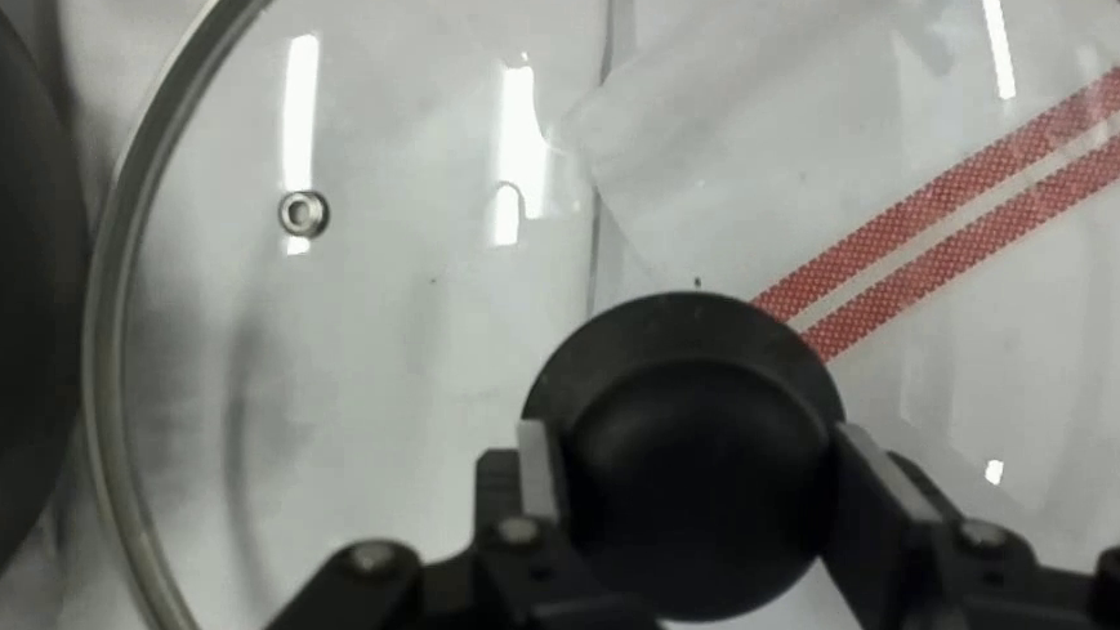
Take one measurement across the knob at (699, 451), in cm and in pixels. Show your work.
Real size ~ 5.8 cm
Edges: (639, 299), (760, 606)
Size in the image = sqrt((760 - 639)**2 + (606 - 299)**2) = 330 px
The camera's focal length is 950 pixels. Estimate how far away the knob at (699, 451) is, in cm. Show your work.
Distance from the camera = focal length * real size / size in the image = 950 * 5.8 / 330 = 16.7 cm
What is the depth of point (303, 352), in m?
0.265
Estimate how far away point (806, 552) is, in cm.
15.7
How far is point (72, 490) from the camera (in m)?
0.270
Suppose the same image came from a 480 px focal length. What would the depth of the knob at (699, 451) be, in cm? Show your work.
Distance from the camera = focal length * real size / size in the image = 480 * 5.8 / 330 = 8.4 cm
